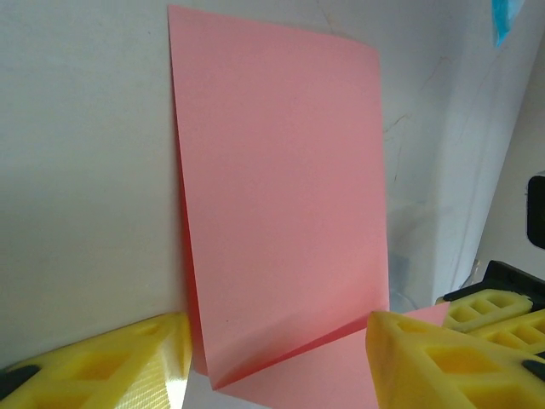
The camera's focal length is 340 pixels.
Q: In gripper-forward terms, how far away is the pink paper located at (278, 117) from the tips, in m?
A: 0.03
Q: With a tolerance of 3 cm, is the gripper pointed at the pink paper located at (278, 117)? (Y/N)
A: N
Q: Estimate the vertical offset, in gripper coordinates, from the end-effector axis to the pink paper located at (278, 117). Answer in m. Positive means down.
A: -0.05
